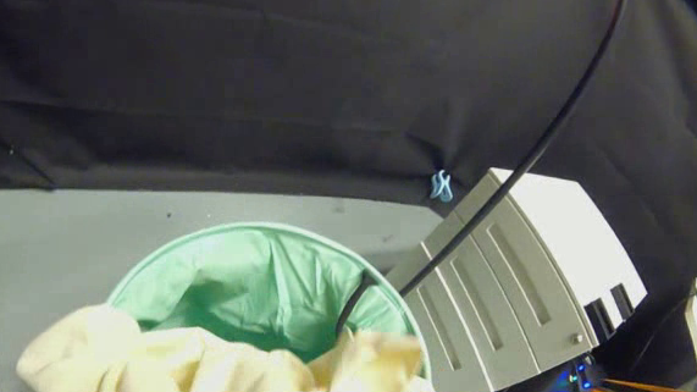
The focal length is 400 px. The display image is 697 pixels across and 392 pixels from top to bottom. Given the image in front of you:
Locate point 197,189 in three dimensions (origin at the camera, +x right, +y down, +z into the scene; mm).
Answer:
(-393, -25, 973)

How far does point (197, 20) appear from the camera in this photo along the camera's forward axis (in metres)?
0.68

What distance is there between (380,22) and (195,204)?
2.261 feet

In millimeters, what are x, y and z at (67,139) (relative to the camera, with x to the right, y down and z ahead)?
(-610, -177, 713)

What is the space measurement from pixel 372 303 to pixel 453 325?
326mm

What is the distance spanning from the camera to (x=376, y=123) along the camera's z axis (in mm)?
1033

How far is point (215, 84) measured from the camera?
797mm

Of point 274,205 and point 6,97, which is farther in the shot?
point 274,205

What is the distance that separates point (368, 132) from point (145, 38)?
0.61 meters

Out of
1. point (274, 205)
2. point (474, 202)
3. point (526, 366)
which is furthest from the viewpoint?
point (274, 205)

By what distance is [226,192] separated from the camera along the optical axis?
3.333 ft

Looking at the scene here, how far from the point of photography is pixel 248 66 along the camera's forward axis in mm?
801

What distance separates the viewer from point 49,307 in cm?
56.4

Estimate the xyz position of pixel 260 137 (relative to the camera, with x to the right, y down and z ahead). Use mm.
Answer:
(-209, -168, 950)

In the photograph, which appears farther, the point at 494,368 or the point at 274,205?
the point at 274,205

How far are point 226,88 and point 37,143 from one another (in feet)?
1.51

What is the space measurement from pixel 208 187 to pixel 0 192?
21.59 inches

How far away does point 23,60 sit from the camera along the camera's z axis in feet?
1.79

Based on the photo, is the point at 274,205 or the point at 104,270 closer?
the point at 104,270

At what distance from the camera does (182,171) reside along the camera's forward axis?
0.92 m

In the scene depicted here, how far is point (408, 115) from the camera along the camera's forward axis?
3.403ft

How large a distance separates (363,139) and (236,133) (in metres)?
0.34

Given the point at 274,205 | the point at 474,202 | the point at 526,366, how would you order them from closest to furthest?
the point at 526,366, the point at 474,202, the point at 274,205
